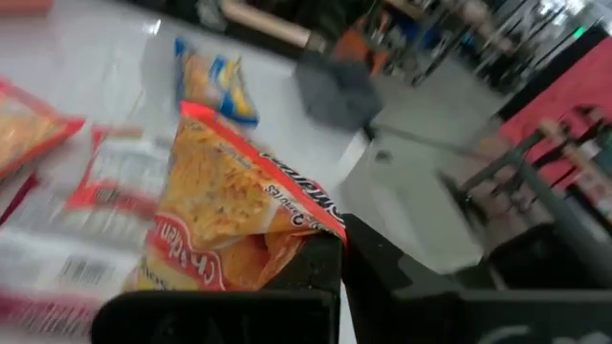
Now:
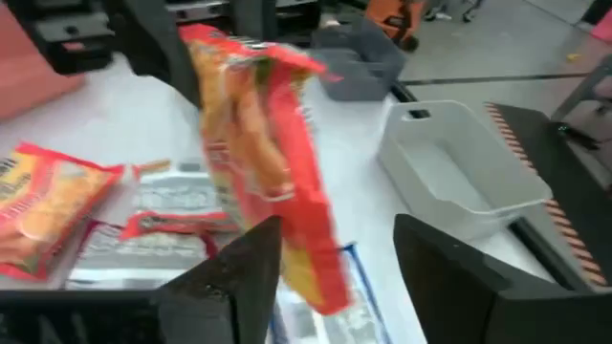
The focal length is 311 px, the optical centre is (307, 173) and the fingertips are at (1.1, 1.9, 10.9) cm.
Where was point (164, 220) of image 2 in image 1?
[124, 197]
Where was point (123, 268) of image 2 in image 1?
[66, 244]
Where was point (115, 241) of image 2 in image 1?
[59, 207]
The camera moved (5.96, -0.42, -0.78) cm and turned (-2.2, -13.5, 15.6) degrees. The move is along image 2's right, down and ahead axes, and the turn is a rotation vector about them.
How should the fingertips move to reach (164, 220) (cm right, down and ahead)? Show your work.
Same point in image 1: (124, 197)
Lens distortion: small
Without the rotation = (124, 197) rotated by (2.2, 13.5, -15.6) degrees = (222, 218)
Shift in x = 222 - 164 = 58 px
Pixels from centre = 222 - 307 = -85 px
Depth = (focal length · move right - pixels from centre · move ahead) / shift = (311 · 5.96 - (-85) · (-0.78)) / 58 = (1853.56 - 66.3) / 58 = 1787.26 / 58 = 30.8 cm
Right of the camera = (x - centre x) · depth / focal length = (164 - 307) · 30.8 / 311 = -14.2 cm
Down from the camera = (y - centre y) · depth / focal length = (220 - 173) · 30.8 / 311 = 4.7 cm
From the fingertips = (right, down, depth) - fingertips = (-14.2, 4.7, 30.8) - (1.1, 1.9, 10.9) = (-15.3, 2.8, 19.9) cm
Would closing now pinch that exact spot? no
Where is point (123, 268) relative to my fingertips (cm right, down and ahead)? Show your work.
Same point in image 1: (66, 244)
Lens distortion: small
Without the rotation = (66, 244) rotated by (2.2, 13.5, -15.6) degrees = (189, 268)
Shift in x = 189 - 123 = 66 px
Pixels from centre = 189 - 307 = -118 px
Depth = (focal length · move right - pixels from centre · move ahead) / shift = (311 · 5.96 - (-118) · (-0.78)) / 66 = (1853.56 - 92.04) / 66 = 1761.52 / 66 = 26.7 cm
Right of the camera ≈ -15.9 cm
Down from the camera ≈ 8.3 cm
From the fingertips = (right, down, depth) - fingertips = (-15.9, 8.3, 26.7) - (1.1, 1.9, 10.9) = (-17.0, 6.4, 15.8) cm
Would closing now pinch that exact spot? no
